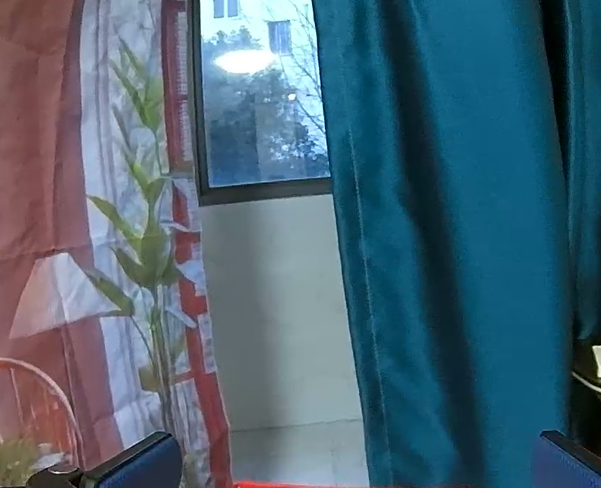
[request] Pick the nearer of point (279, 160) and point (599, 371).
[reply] Point (599, 371)
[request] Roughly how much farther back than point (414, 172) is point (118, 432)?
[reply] Approx. 331 mm
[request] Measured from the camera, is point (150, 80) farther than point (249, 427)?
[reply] No
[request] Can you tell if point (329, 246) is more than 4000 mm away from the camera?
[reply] No
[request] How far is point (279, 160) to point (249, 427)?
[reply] Approx. 1190 mm
